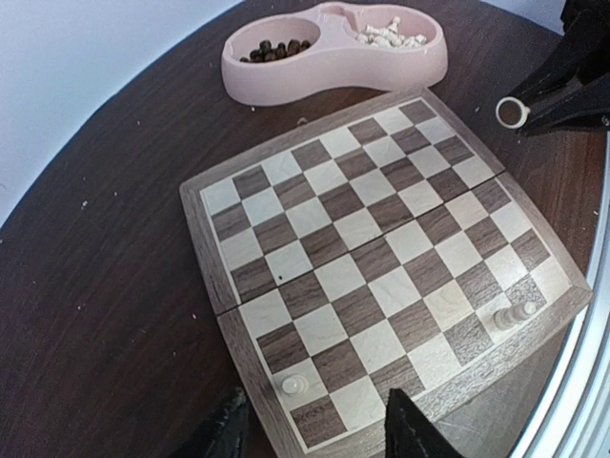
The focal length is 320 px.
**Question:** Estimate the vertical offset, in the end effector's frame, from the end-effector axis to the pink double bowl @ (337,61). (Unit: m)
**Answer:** It's 0.137 m up.

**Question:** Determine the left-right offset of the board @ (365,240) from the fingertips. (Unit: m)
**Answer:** Estimate: 0.037 m to the right.

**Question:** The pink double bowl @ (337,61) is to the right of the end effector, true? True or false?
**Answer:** true

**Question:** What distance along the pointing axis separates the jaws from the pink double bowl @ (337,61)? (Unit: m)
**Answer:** About 0.330 m along the axis.

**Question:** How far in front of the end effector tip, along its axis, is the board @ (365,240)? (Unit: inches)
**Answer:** Estimated 6.5 in.

